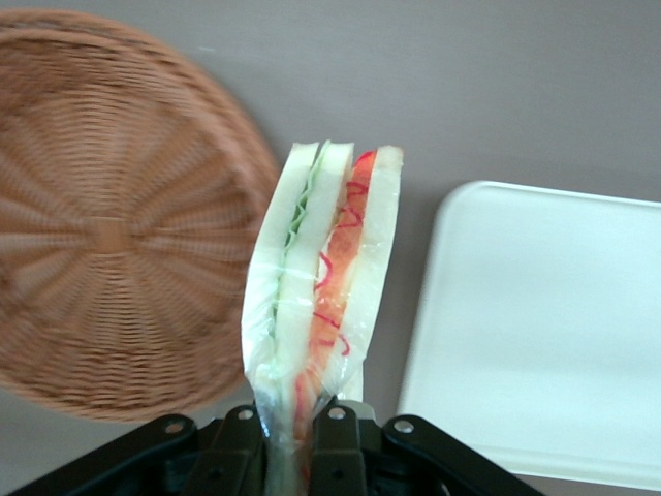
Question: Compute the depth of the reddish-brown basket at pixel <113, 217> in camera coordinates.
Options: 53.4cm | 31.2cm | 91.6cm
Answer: 31.2cm

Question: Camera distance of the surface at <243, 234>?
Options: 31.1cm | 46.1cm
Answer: 31.1cm

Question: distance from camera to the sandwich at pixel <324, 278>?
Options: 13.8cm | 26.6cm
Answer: 13.8cm

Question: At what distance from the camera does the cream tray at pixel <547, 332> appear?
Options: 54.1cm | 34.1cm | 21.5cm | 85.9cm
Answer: 34.1cm

